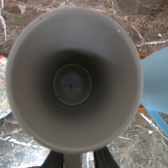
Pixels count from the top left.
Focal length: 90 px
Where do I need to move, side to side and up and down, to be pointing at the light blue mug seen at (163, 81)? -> 0.083 m right, then 0.048 m up
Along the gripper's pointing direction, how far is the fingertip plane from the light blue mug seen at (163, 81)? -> 0.021 m
